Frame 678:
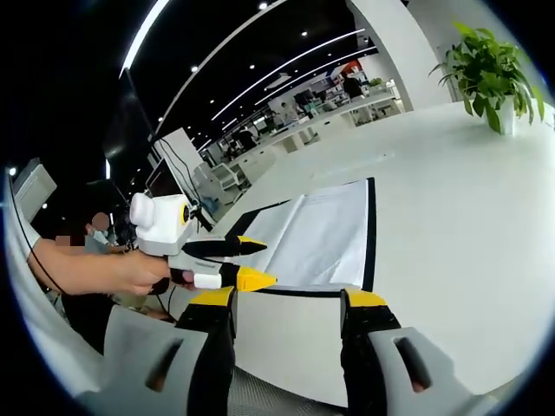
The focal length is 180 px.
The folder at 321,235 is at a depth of 33.8 centimetres.
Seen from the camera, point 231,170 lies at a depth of 342.9 centimetres.
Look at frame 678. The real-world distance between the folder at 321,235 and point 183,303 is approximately 40.4 centimetres.
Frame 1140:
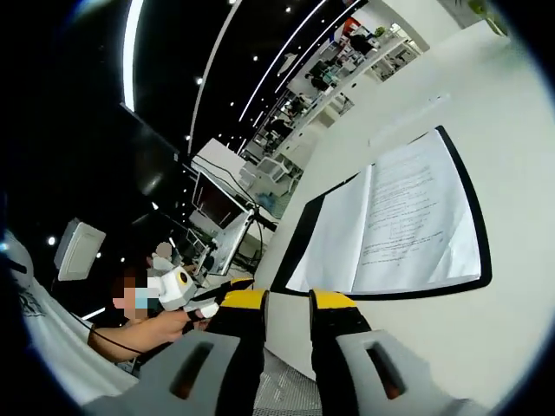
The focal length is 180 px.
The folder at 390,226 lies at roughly 24.8 centimetres from the camera.
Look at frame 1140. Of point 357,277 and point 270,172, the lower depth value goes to point 357,277.
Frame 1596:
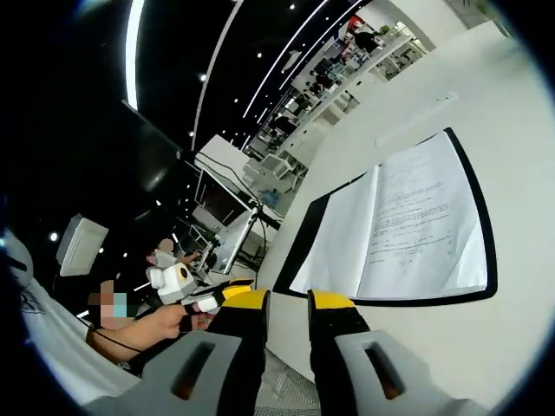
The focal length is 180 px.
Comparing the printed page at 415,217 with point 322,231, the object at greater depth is point 322,231.
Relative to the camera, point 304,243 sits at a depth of 49.3 centimetres.
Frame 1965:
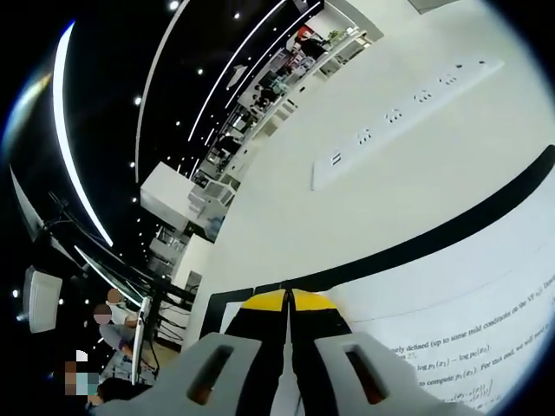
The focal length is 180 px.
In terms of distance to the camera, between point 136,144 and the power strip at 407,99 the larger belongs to point 136,144.
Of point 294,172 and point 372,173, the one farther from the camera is point 294,172.
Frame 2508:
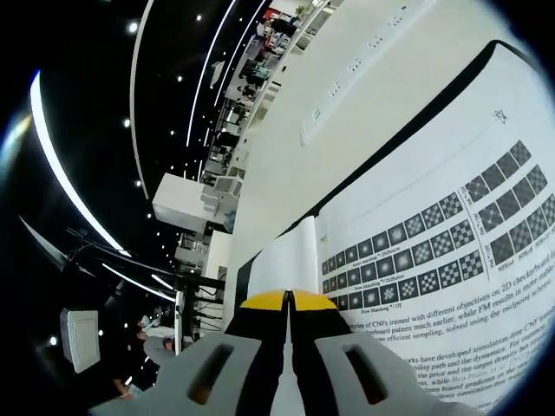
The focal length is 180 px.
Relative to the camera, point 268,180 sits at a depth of 34.4 centimetres.
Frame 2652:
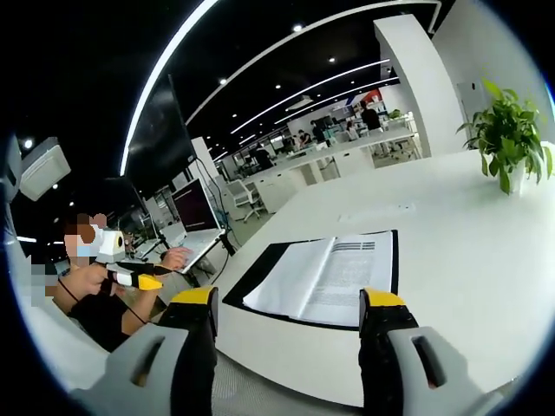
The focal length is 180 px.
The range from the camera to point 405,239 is 41.4 centimetres.
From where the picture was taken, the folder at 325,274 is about 43.7 centimetres away.
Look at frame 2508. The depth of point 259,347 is 5.2 centimetres.
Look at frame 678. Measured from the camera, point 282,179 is 80.3 centimetres away.
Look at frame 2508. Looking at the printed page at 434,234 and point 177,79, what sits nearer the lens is the printed page at 434,234.
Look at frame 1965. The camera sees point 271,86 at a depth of 457.3 centimetres.
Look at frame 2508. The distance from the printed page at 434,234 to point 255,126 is 258.2 centimetres.
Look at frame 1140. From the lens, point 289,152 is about 295.2 centimetres away.
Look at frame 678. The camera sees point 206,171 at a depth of 365.4 centimetres.
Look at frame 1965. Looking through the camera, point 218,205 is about 331.7 centimetres away.
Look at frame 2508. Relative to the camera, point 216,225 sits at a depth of 420.0 centimetres.
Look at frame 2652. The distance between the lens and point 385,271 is 35.2 centimetres.
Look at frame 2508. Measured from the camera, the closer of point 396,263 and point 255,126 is point 396,263.
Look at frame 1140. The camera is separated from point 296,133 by 281.3 centimetres.
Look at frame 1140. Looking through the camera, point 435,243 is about 16.3 centimetres away.
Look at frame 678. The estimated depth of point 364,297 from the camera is 8.5 centimetres.
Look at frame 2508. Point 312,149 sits 19.9 centimetres from the camera.
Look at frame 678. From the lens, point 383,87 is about 322.1 centimetres away.
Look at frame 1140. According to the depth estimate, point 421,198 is 21.9 centimetres from the camera.
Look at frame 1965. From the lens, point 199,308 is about 35.2 centimetres away.
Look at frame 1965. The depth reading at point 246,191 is 55.4 centimetres.
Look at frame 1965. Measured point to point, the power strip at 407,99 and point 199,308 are 53.1 centimetres apart.
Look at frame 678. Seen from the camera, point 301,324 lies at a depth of 21.5 centimetres.
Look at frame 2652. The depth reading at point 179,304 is 10.9 centimetres.
